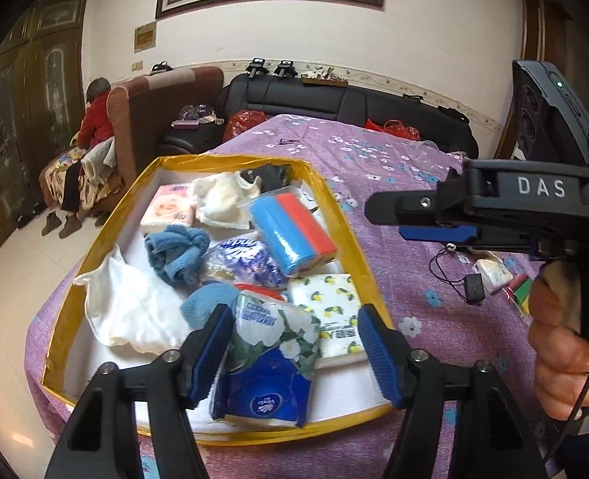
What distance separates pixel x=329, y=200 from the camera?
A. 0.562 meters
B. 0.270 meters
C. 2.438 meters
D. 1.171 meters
B
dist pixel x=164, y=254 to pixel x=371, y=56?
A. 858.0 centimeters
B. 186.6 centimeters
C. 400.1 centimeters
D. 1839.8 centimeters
B
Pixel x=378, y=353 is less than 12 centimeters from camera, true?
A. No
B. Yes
B
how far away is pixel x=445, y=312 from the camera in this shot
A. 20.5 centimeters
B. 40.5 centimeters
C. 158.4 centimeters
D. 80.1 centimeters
A
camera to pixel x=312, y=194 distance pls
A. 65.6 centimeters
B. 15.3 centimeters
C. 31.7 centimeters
C
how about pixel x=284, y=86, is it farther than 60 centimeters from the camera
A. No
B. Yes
B
